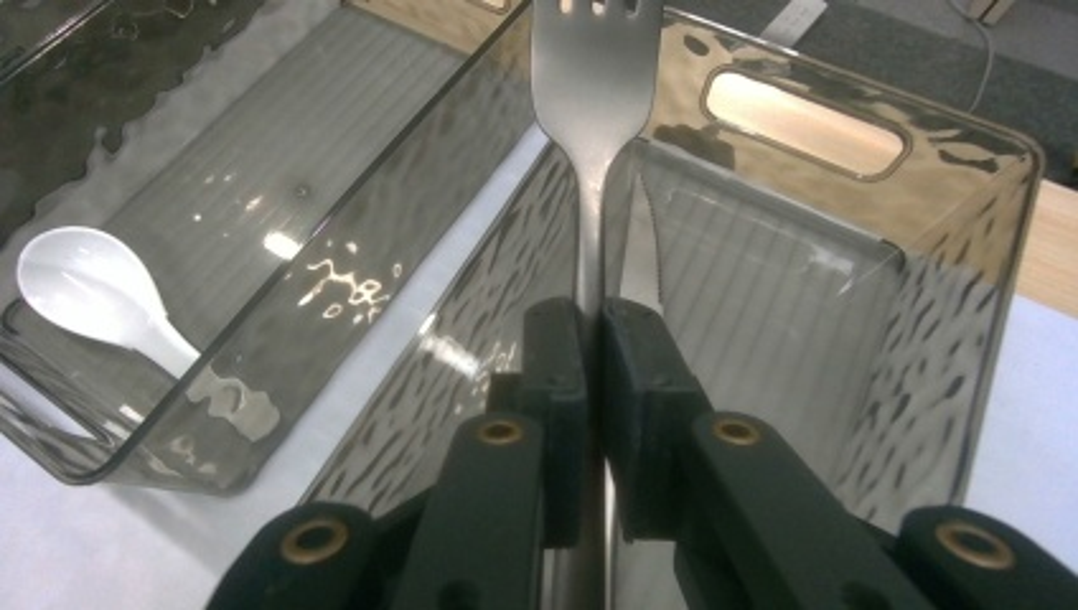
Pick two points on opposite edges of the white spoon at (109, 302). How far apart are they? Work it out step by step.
Actual size ≈ 4.0 cm
Edge pixels: (94, 338), (132, 252)
Size in pixels = √((132 − 94)² + (338 − 252)²) = 94 px
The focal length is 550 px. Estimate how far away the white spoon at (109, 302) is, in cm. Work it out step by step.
Distance = focal length × actual size / size in pixels = 550 × 4.0 / 94 = 23.4 cm
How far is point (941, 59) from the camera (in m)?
1.16
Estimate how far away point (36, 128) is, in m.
0.23
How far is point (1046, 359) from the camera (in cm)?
24.0
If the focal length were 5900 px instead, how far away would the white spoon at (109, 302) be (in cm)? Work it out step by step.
Distance = focal length × actual size / size in pixels = 5900 × 4.0 / 94 = 251.1 cm
